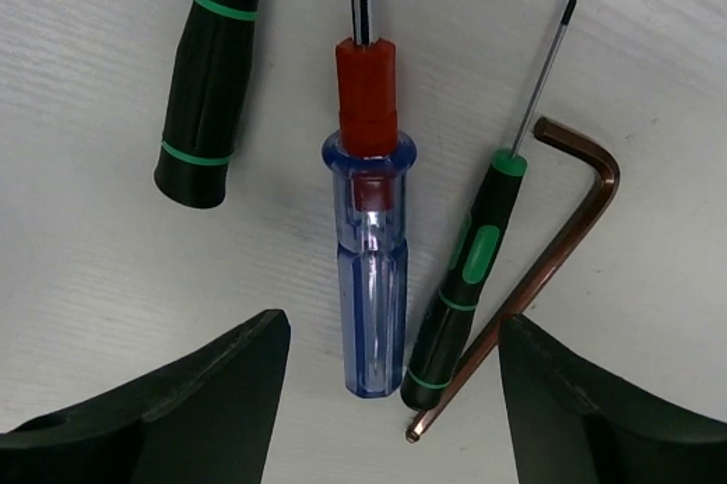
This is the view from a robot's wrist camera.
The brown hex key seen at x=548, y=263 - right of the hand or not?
yes
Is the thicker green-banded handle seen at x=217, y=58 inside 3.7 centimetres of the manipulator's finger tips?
no
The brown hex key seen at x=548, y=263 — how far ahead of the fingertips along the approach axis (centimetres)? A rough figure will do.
3
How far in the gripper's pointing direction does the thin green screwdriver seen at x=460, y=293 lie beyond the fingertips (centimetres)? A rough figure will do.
2
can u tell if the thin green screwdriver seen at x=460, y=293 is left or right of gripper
right
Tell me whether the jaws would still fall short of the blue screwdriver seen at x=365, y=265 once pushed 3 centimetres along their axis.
no
